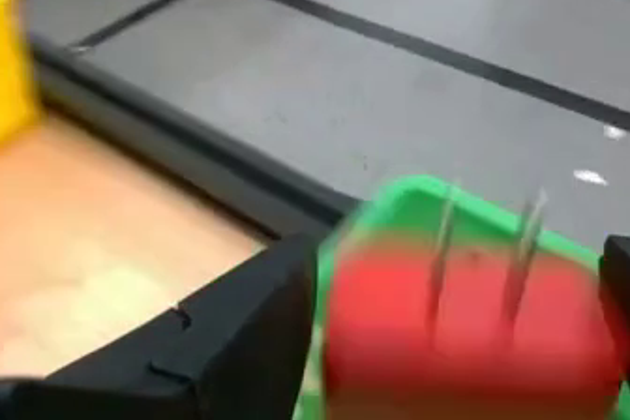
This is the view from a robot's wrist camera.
Q: The green basket @ (x=413, y=216) is fixed in place. Closer to the camera or farther from it: which way does the red block @ (x=467, y=327) have to go to reach it?
A: Farther
Q: The green basket @ (x=413, y=216) is the goal: which vertical direction on screen gets the red block @ (x=467, y=327) there?
A: Up
